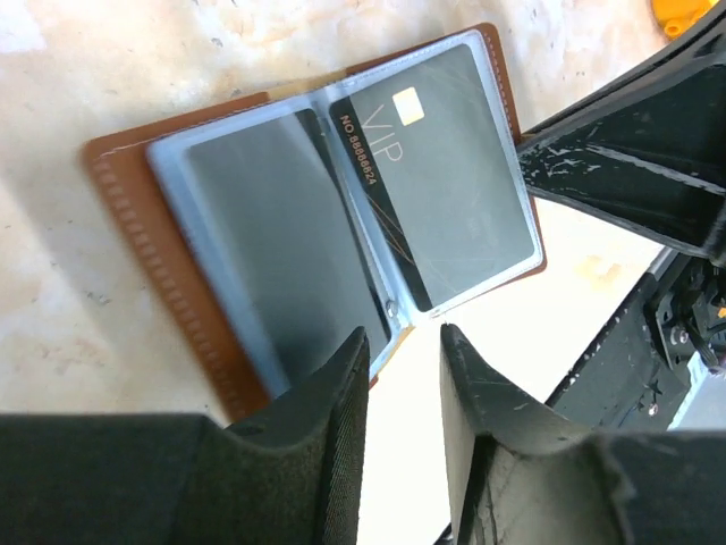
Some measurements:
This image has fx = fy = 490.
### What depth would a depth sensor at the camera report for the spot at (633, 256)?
It's about 30.0 centimetres away.

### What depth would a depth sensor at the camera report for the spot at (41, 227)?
It's about 13.5 centimetres away.

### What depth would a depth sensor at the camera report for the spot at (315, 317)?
It's about 15.9 centimetres away.

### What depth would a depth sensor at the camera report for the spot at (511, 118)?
It's about 18.5 centimetres away.

